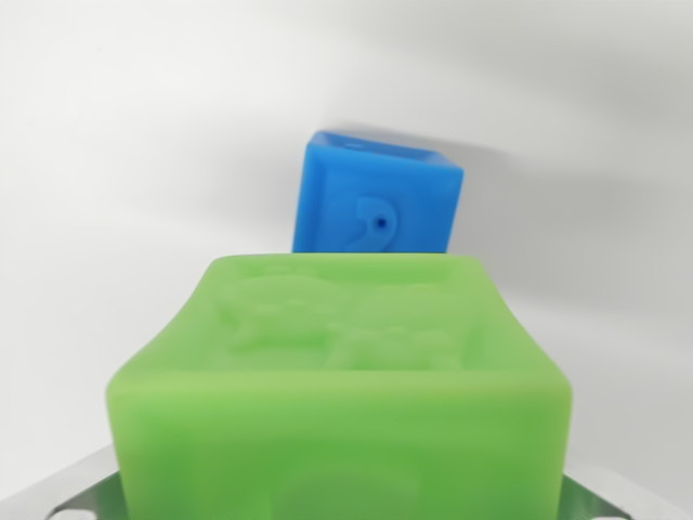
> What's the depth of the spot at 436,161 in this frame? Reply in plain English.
In this image, the depth of the spot at 436,161 is roughly 19.5 centimeters.
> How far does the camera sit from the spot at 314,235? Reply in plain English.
The camera sees the spot at 314,235 at a depth of 19.1 centimeters.
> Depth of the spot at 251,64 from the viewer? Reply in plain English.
Seen from the camera, the spot at 251,64 lies at a depth of 22.3 centimeters.
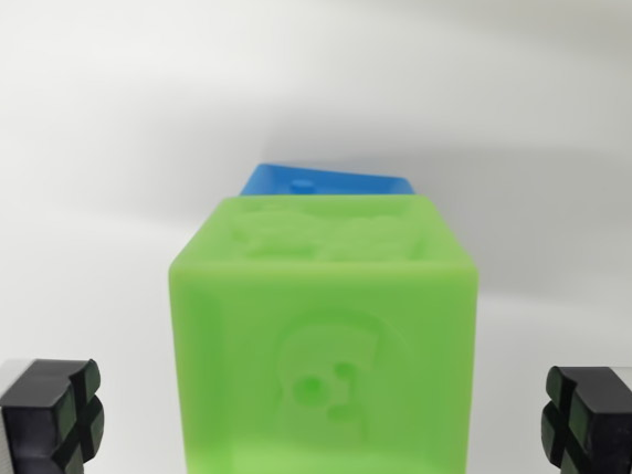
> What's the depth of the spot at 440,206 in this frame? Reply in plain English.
In this image, the depth of the spot at 440,206 is roughly 19.9 centimeters.
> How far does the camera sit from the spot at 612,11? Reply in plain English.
The camera sees the spot at 612,11 at a depth of 17.8 centimeters.
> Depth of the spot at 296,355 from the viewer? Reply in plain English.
Seen from the camera, the spot at 296,355 lies at a depth of 10.4 centimeters.
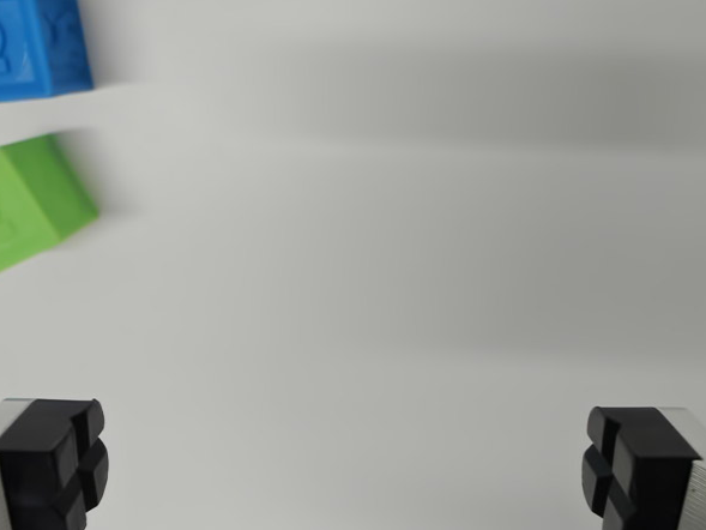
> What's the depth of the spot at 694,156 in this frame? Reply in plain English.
In this image, the depth of the spot at 694,156 is roughly 34.7 centimeters.
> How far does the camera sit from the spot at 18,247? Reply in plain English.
The camera sees the spot at 18,247 at a depth of 31.7 centimeters.
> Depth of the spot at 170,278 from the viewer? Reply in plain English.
Seen from the camera, the spot at 170,278 lies at a depth of 37.4 centimeters.
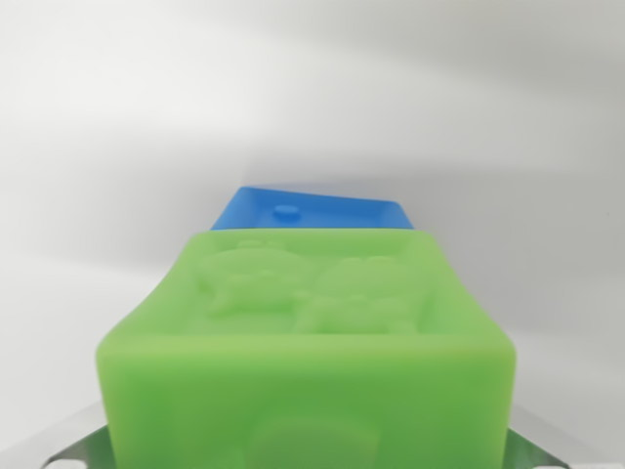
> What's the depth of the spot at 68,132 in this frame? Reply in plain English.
In this image, the depth of the spot at 68,132 is roughly 15.9 centimeters.
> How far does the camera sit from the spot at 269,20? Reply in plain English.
The camera sees the spot at 269,20 at a depth of 14.9 centimeters.
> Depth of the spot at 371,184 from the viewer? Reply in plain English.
Seen from the camera, the spot at 371,184 lies at a depth of 16.3 centimeters.
